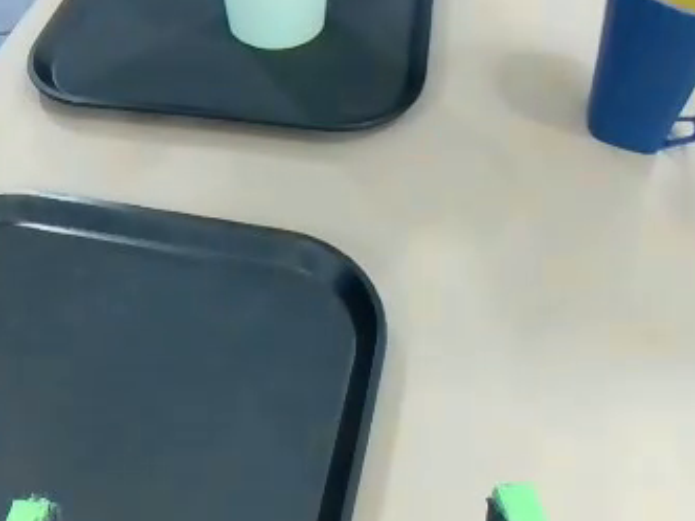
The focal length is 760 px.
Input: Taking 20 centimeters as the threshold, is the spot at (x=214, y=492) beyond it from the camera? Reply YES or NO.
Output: YES
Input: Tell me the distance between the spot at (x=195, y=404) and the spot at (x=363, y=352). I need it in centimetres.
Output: 8.3
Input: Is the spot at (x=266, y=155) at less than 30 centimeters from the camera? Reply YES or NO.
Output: NO
